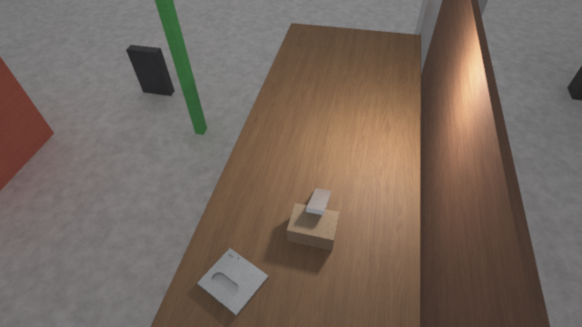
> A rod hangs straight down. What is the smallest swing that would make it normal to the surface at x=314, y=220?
0 degrees
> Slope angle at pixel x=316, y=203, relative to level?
31 degrees
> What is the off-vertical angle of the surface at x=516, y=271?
0 degrees
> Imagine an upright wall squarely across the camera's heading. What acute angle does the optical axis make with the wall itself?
41 degrees
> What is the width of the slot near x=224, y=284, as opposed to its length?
3.5 cm
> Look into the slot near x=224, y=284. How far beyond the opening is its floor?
1.1 cm
